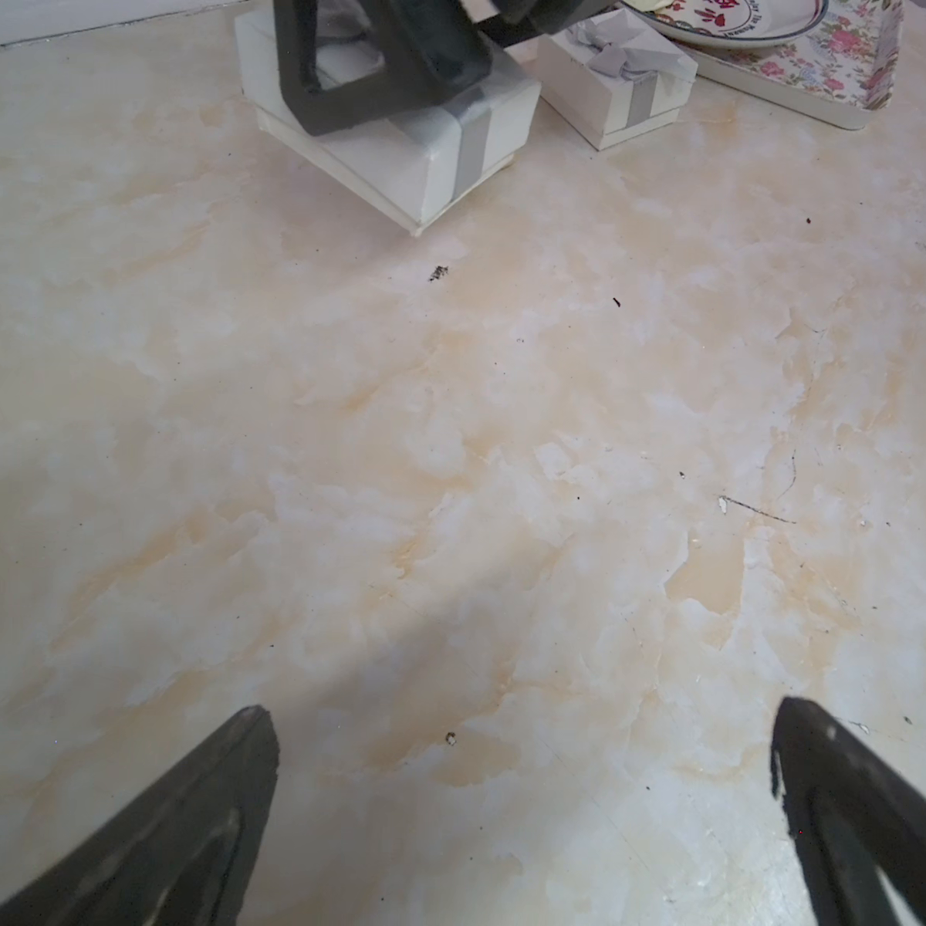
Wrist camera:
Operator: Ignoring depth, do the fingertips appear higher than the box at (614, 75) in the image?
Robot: no
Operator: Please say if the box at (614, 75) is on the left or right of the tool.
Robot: right
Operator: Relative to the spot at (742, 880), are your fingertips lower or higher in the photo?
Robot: higher
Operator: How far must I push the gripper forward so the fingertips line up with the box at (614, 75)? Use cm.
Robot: 31.6 centimeters
